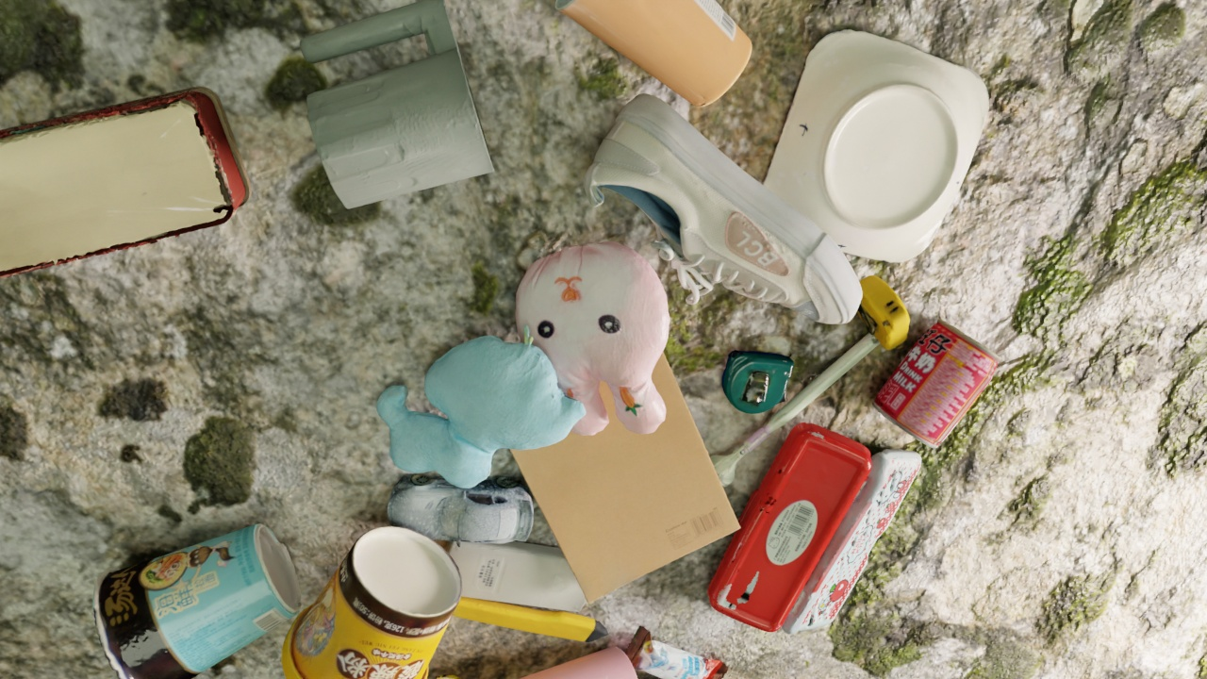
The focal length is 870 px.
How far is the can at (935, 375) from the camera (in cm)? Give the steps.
Opposite edges: (969, 337), (902, 428)
Real size ~ 9.7 cm
Apparent size = sqrt((969 - 902)**2 + (428 - 337)**2) = 113 px
Distance from the camera = focal length * real size / apparent size = 870 * 9.7 / 113 = 74.7 cm
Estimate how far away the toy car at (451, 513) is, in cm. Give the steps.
Opposite edges: (387, 507), (534, 511)
Real size ~ 12.3 cm
Apparent size = sqrt((534 - 387)**2 + (511 - 507)**2) = 147 px
Distance from the camera = focal length * real size / apparent size = 870 * 12.3 / 147 = 72.8 cm
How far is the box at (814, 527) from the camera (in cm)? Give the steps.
Opposite edges: (857, 442), (754, 627)
Real size ~ 19.2 cm
Apparent size = sqrt((857 - 754)**2 + (627 - 442)**2) = 212 px
Distance from the camera = focal length * real size / apparent size = 870 * 19.2 / 212 = 78.8 cm
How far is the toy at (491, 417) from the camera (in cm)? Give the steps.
Opposite edges: (390, 456), (555, 368)
Real size ~ 14.3 cm
Apparent size = sqrt((555 - 390)**2 + (456 - 368)**2) = 187 px
Distance from the camera = focal length * real size / apparent size = 870 * 14.3 / 187 = 66.5 cm
